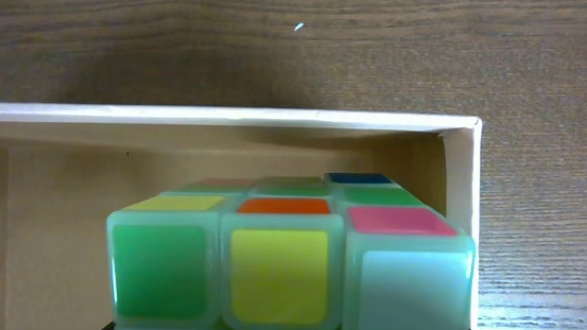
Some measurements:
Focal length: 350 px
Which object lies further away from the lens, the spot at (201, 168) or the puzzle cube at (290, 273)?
The spot at (201, 168)

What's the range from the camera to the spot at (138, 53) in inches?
7.0in

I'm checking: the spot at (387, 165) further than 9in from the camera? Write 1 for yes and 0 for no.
0

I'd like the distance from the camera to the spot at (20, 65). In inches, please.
6.9in

